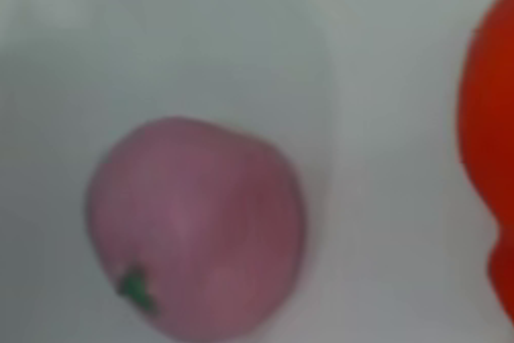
> Not the length, the width: how wide is the pink ball seen at (194, 203)? Use cm.
6.4
